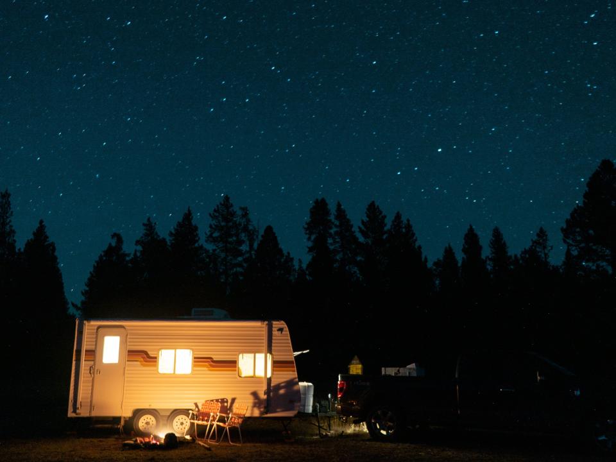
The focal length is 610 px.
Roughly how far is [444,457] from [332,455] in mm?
1826

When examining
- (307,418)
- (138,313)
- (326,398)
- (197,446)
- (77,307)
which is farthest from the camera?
(77,307)

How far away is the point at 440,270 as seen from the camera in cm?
6397

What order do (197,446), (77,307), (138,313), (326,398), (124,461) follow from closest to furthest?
(124,461), (197,446), (326,398), (138,313), (77,307)

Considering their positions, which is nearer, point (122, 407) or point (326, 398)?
point (122, 407)

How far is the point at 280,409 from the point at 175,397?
84.7 inches

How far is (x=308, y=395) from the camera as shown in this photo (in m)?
15.4

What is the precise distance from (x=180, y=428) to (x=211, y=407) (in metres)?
1.15

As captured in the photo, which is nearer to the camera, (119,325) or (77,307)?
(119,325)

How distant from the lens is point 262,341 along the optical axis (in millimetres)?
12641

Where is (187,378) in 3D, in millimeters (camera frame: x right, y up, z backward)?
(-2476, -3015, -12469)

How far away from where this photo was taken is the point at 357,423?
1197 centimetres

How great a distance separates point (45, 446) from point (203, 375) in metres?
3.14

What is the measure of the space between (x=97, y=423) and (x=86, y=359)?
133 cm

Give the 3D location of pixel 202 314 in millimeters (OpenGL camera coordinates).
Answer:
(-2367, -1878, -13656)

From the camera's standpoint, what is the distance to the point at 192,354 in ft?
41.3

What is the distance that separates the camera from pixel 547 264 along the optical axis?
63.0 meters

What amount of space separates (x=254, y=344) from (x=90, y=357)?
3319mm

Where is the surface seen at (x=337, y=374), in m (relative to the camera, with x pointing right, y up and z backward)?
(1.69, -8.29, -35.22)

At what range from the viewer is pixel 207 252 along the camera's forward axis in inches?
2174

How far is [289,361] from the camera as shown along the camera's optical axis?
12547mm

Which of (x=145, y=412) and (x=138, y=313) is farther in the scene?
(x=138, y=313)

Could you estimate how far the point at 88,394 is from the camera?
12141 millimetres
